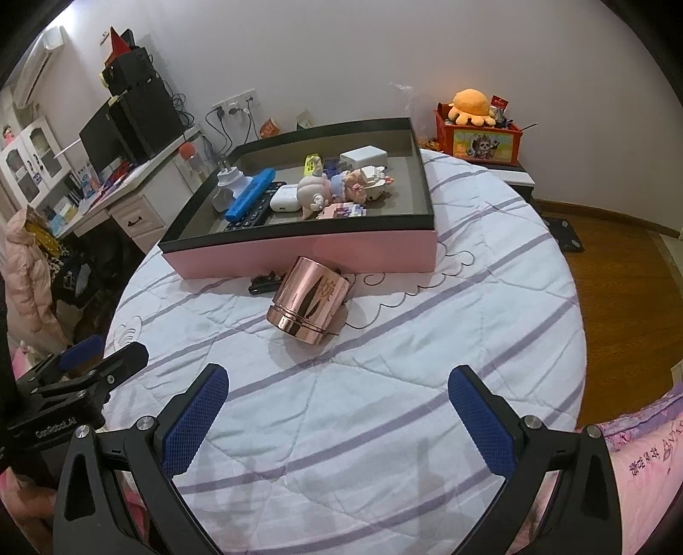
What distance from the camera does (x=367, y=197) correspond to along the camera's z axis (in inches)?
10.59

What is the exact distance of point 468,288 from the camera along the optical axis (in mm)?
193

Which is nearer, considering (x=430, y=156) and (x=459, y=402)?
(x=459, y=402)

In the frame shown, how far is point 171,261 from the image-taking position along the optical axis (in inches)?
10.10

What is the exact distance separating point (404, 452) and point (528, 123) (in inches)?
53.98

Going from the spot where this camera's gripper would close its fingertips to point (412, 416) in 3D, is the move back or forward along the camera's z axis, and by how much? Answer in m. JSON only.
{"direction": "forward", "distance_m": 0.020}

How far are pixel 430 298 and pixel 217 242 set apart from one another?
193 millimetres

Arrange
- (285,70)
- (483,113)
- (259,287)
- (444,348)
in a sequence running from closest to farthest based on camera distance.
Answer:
(444,348)
(259,287)
(483,113)
(285,70)

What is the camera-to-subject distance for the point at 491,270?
7.74 inches

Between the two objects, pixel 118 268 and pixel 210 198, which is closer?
pixel 210 198

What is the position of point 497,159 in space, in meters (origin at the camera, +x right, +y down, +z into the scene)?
(0.632, -0.521, 0.793)

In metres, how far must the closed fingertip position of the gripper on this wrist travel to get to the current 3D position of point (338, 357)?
0.06

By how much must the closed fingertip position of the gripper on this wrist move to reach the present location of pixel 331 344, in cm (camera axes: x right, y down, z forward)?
(-0.5, 0.2, 6.5)

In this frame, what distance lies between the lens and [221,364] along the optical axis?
204 mm

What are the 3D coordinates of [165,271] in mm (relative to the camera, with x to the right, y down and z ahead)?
(-230, -29, 300)

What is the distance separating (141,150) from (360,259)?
122.3 cm

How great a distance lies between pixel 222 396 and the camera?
0.10m

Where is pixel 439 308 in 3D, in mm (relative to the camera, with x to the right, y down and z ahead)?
(78, 12, 190)

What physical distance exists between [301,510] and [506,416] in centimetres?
13.6

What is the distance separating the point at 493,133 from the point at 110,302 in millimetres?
2315

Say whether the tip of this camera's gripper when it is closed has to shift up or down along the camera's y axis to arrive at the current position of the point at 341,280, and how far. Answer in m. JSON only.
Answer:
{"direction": "up", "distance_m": 0.045}

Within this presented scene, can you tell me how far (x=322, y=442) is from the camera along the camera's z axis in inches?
5.93

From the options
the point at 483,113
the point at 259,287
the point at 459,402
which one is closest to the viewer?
the point at 459,402

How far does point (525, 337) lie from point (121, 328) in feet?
1.43

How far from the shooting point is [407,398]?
0.16m

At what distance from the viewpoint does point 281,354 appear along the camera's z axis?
199mm

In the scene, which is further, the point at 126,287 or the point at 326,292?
the point at 126,287
